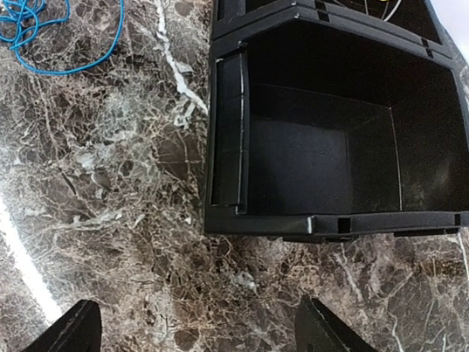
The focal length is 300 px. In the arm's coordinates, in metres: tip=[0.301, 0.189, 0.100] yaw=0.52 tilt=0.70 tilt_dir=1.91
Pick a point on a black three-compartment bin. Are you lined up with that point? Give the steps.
Black three-compartment bin: pixel (341, 136)
Where the gripper would land, going straight down: (177, 281)
Gap right in the image ≈ 0.124 m
Gap up in the image ≈ 0.100 m
Image right, in the arm's axes = (cos(yaw), sin(yaw)) = (cos(0.52), sin(0.52)) = (0.868, 0.497)
Image up, in the arm's axes = (-sin(yaw), cos(yaw)) = (-0.497, 0.868)
Move = gap right * image right + gap up * image up = 0.124 * (0.868, 0.497) + 0.100 * (-0.497, 0.868) = (0.058, 0.148) m
New position = tip + move = (0.301, 0.189) + (0.058, 0.148) = (0.359, 0.337) m
Length of the move = sqrt(0.058^2 + 0.148^2) = 0.159 m
Lined up (within 0.02 m)? 0.159 >= 0.02, so no
